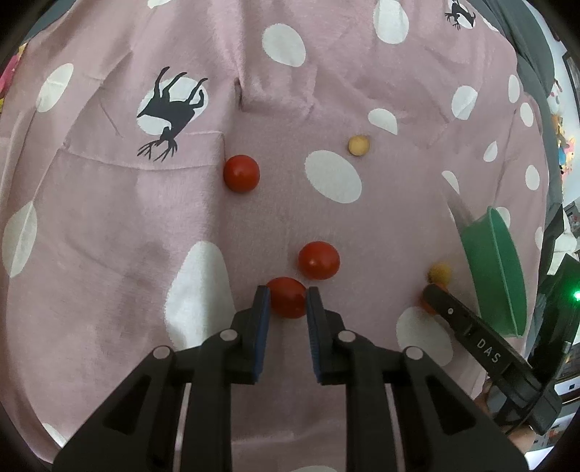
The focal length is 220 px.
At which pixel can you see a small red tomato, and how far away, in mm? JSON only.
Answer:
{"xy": [288, 296], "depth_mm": 127}

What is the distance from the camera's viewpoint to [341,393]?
129 millimetres

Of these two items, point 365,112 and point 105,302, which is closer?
point 105,302

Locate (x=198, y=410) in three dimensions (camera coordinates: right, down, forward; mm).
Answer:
(-26, 49, 44)

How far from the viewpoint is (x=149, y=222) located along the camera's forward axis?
0.424ft

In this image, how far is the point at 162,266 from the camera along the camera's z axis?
0.12 metres

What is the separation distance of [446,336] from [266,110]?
30.2 centimetres

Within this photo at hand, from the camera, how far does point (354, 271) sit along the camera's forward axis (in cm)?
18.0

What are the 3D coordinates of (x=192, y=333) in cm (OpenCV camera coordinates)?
(-5.1, 5.0, 10.1)

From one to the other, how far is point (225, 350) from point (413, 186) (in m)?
0.29

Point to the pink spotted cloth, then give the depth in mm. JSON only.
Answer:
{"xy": [108, 225], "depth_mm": 116}

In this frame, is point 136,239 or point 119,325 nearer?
point 119,325

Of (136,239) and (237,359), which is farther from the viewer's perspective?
(136,239)

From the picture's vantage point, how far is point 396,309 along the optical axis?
7.07 inches

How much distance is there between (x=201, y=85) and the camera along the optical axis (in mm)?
169

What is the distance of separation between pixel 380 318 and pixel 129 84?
0.33m

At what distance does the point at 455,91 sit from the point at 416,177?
0.653 feet

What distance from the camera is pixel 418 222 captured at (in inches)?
9.61

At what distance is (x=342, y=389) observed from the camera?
0.13m
